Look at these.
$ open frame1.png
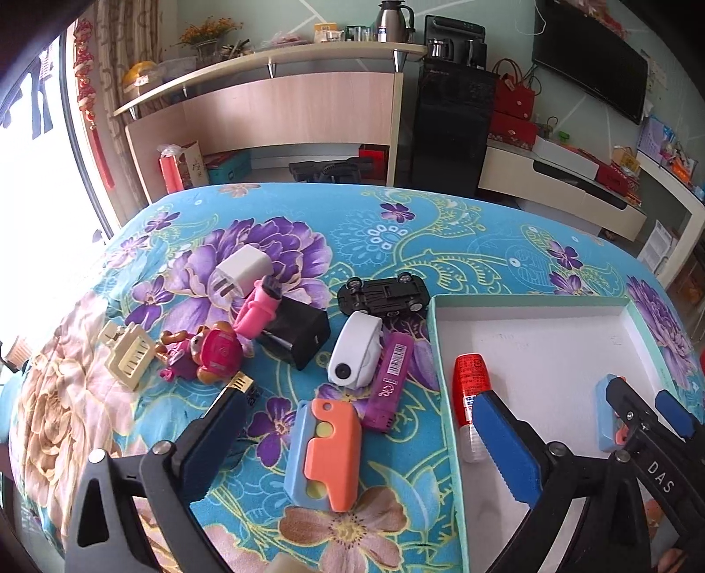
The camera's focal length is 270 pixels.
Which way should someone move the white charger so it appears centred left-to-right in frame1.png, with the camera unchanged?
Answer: right
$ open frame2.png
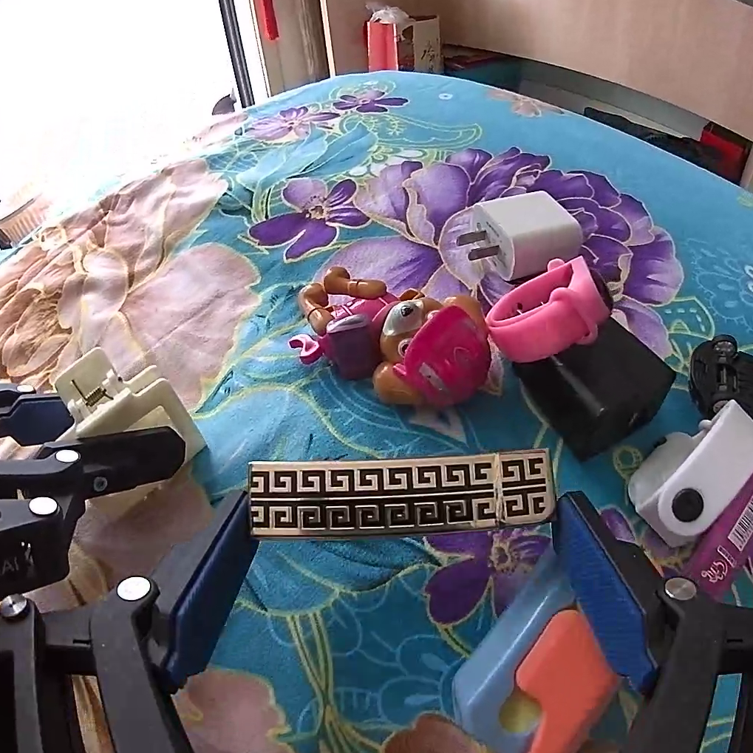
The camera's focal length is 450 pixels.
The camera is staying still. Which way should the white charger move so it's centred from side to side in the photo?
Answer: left
